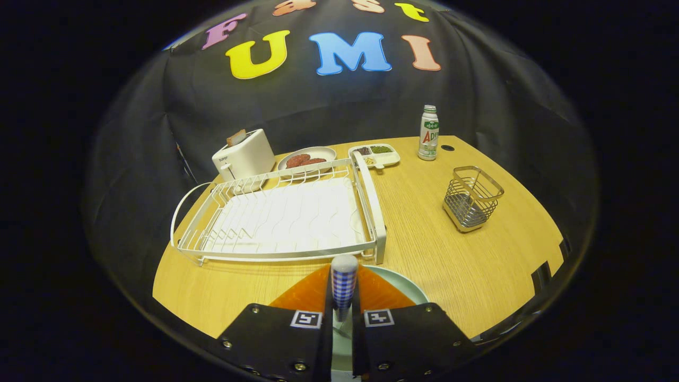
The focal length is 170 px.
I'm wondering how far the point at (x=486, y=166) is from the worktop at pixel (x=424, y=233). Reply in plain English.
Around 0.395 m.
Figure out whether the spoon at pixel (x=343, y=284) or the point at (x=238, y=85) is nearer the camera. Reply in plain English.
The nearer one is the spoon at pixel (x=343, y=284).
How far is the worktop at pixel (x=424, y=233) from me, looking through this camera? Reply in plain English.
Around 0.273 m.
How much distance separates the camera from the divided tray at pixel (x=378, y=154)? Reply in plain English.
That's 0.511 m.
